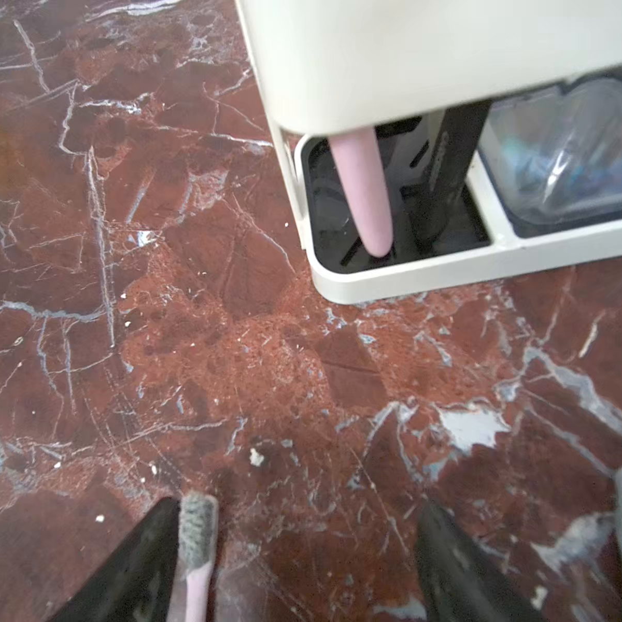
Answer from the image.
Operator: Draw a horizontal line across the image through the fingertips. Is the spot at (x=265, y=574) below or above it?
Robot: Below.
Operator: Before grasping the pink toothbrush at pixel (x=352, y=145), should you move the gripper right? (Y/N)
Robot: Y.
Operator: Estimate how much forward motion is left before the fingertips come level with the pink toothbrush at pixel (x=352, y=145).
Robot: 3.3 cm.
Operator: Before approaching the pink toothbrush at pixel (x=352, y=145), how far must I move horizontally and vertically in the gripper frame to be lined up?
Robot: Right by 1.4 cm and up by 8.4 cm.
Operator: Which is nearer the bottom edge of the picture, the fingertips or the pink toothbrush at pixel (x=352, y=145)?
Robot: The fingertips.
